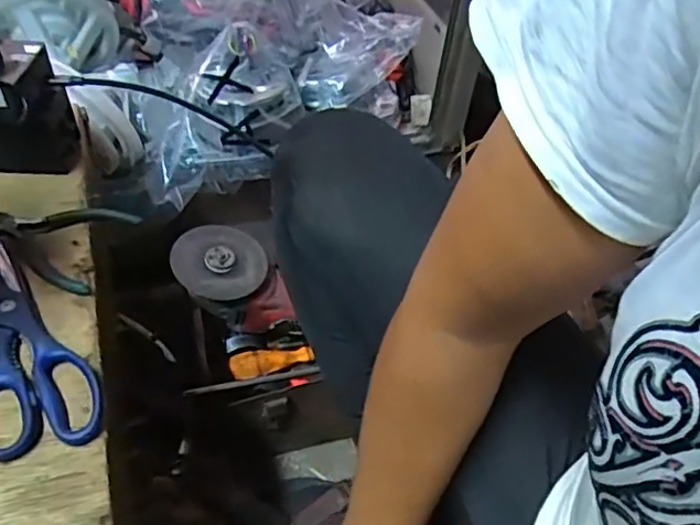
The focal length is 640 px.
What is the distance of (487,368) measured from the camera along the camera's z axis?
1.224 ft

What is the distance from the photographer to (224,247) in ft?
2.226

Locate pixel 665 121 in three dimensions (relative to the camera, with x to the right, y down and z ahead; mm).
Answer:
(101, -45, 207)

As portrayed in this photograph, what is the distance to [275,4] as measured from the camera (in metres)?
0.745

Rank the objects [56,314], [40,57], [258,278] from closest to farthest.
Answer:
1. [56,314]
2. [40,57]
3. [258,278]

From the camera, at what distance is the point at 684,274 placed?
0.200m

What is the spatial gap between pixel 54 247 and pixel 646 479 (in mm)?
437

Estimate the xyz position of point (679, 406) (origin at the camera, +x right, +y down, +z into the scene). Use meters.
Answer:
(0.098, 0.043, 0.193)

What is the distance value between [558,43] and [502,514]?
1.091 ft

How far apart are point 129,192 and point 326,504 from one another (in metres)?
0.400

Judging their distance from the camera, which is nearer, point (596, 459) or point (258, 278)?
point (596, 459)

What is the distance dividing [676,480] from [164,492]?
0.497 m

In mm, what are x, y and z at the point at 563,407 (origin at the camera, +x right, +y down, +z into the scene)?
(145, 98, 438)

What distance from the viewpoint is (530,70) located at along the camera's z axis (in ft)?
0.784

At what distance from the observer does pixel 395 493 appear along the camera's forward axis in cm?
42.1

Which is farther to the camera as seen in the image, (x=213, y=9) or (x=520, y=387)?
(x=213, y=9)

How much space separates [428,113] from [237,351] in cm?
43.0

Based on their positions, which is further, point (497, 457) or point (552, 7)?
point (497, 457)

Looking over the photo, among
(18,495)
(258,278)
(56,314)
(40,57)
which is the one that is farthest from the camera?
(258,278)

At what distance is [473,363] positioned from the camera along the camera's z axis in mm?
362

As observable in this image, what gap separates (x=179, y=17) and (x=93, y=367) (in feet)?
1.441

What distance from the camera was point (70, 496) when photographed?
0.361m

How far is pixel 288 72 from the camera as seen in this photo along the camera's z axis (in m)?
0.762
